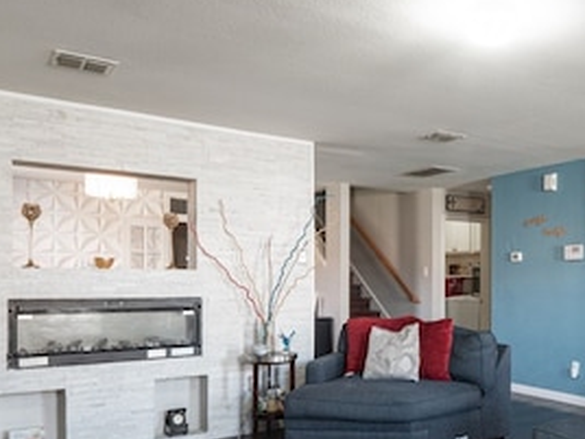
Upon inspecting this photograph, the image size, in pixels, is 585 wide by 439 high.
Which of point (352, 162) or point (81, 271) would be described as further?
point (352, 162)

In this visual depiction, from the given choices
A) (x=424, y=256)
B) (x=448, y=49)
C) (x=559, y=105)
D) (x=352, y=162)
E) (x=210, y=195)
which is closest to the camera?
(x=448, y=49)

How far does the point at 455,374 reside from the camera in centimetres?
435

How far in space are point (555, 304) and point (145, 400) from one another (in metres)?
3.83

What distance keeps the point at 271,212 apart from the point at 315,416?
5.96 ft

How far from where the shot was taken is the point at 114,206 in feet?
23.6

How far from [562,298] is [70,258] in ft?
16.4

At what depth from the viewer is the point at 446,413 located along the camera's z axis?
155 inches

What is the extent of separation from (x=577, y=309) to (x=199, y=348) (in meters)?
3.47

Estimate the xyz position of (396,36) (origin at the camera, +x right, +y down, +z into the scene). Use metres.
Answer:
(0.51, -0.86, 2.99)

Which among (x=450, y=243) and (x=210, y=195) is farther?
(x=450, y=243)

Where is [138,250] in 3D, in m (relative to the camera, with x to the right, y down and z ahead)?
(-1.55, 0.37, 7.27)

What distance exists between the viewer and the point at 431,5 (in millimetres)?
2635

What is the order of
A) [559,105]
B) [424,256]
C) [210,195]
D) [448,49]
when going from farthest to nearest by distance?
[424,256] → [210,195] → [559,105] → [448,49]

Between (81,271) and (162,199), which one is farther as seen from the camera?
(162,199)

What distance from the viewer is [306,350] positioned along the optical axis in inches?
210

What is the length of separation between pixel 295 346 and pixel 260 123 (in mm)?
1840

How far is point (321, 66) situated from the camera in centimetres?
352

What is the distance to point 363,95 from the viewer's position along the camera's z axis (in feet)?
13.1

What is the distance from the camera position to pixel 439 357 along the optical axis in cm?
441

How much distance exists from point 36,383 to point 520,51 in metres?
3.62

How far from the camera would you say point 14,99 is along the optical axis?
4.53 m

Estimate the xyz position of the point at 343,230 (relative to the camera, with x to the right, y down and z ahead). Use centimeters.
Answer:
(69, 15, 775)
